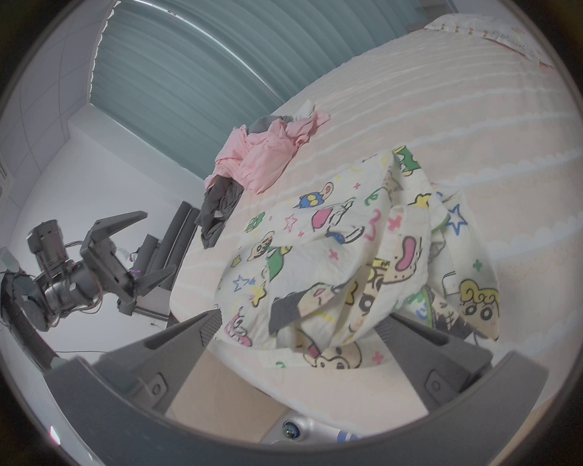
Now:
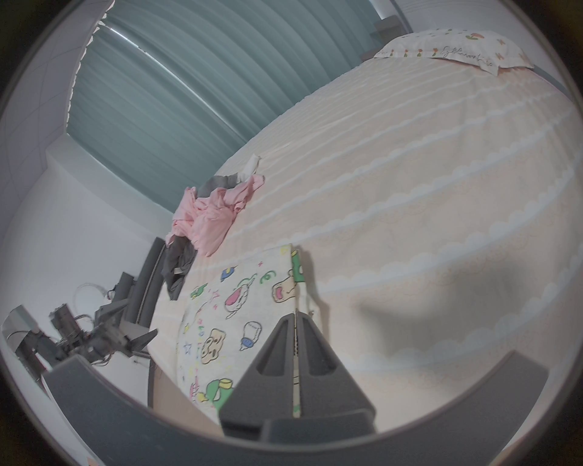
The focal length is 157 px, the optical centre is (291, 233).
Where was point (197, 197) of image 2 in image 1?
[248, 133]
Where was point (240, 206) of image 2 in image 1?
[304, 138]
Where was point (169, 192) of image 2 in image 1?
[200, 159]
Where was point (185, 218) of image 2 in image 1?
[233, 156]
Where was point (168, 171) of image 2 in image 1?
[198, 134]
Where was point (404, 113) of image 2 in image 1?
[473, 72]
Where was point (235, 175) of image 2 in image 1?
[290, 116]
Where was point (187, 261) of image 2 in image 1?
[229, 204]
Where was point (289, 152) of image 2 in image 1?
[355, 93]
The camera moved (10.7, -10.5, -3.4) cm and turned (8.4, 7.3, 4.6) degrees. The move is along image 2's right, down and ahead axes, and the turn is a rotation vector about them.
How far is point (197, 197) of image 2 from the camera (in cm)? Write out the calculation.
Same point in image 1: (248, 133)
Lens distortion: too large to triangulate
Depth by eye ≈ 47.0 cm
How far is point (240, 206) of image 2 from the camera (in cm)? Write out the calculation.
Same point in image 1: (304, 138)
Lens distortion: too large to triangulate
Depth by eye ≈ 41.6 cm
